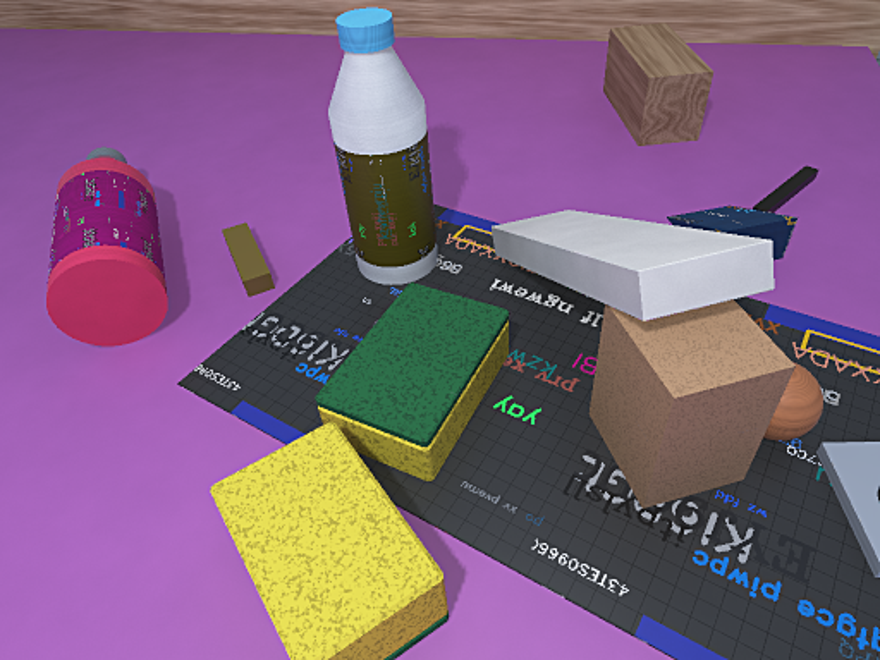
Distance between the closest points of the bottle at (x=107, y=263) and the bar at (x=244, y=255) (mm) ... 42 mm
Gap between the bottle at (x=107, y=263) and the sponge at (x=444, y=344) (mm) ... 139 mm
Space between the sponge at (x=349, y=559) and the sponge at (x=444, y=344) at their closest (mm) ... 10 mm
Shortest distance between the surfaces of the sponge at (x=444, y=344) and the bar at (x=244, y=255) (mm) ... 107 mm
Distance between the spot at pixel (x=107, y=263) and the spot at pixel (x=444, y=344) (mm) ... 202 mm
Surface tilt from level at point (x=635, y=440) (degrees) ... 90°
